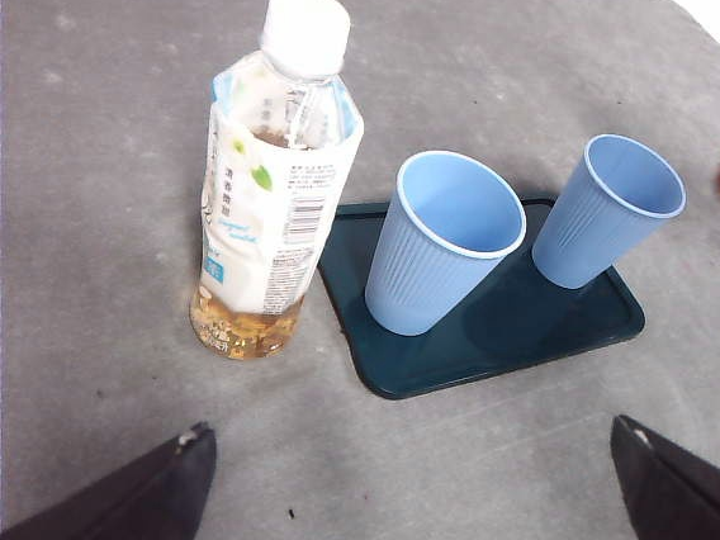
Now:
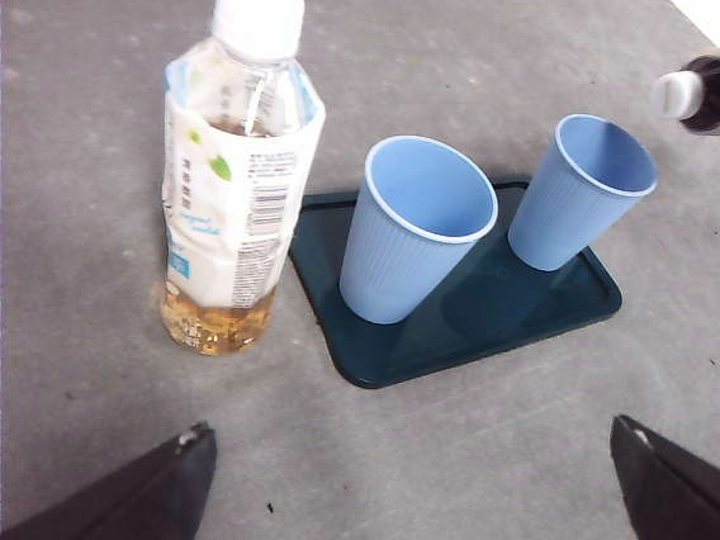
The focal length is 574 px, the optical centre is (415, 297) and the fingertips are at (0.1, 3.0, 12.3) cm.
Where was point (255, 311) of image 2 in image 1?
[284, 318]
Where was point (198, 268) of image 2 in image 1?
[232, 273]
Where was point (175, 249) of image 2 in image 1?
[211, 254]
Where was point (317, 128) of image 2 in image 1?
[356, 142]
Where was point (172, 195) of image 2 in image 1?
[212, 203]
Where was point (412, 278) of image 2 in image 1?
[438, 291]
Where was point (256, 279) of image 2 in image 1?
[288, 287]
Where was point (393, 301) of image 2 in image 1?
[417, 313]
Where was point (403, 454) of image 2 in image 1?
[423, 466]
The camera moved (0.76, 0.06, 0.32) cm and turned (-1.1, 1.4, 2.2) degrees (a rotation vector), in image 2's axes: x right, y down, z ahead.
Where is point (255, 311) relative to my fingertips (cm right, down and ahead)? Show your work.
Match in image 1: (284, 318)
Lens distortion: small
Corrected for the turn = (284, 318) rotated by (1.1, -1.4, -2.2) degrees = (270, 312)
Disparity in x = 270 − 255 = 15 px
Pixels from centre = 270 − 415 = -145 px
Depth = (focal length × move right − pixels from centre × move ahead) ÷ disparity = (574 × 0.76 − (-145) × 0.32) ÷ 15 = (436.24 − (-46.4)) ÷ 15 = 482.64 ÷ 15 = 32.2 cm
Right of the camera = (x − centre x) × depth ÷ focal length = (255 − 415) × 32.2 ÷ 574 = -9.0 cm
Down from the camera = (y − centre y) × depth ÷ focal length = (311 − 297) × 32.2 ÷ 574 = 0.8 cm
From the fingertips = (right, down, depth) − fingertips = (-9.0, 0.8, 32.2) − (0.1, 3.0, 12.3) = (-9.1, -2.2, 19.9) cm
Between the fingers? no
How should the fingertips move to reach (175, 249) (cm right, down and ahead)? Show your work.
Match in image 1: (211, 254)
Lens distortion: small
Corrected for the turn = (211, 254) rotated by (1.1, -1.4, -2.2) degrees = (193, 251)
Disparity in x = 193 − 175 = 18 px
Pixels from centre = 193 − 415 = -222 px
Depth = (focal length × move right − pixels from centre × move ahead) ÷ disparity = (574 × 0.76 − (-222) × 0.32) ÷ 18 = (436.24 − (-71.04)) ÷ 18 = 507.28 ÷ 18 = 28.2 cm
Right of the camera = (x − centre x) × depth ÷ focal length = (175 − 415) × 28.2 ÷ 574 = -11.8 cm
Down from the camera = (y − centre y) × depth ÷ focal length = (249 − 297) × 28.2 ÷ 574 = -2.4 cm
From the fingertips = (right, down, depth) − fingertips = (-11.8, -2.4, 28.2) − (0.1, 3.0, 12.3) = (-11.9, -5.4, 15.9) cm
Between the fingers? no
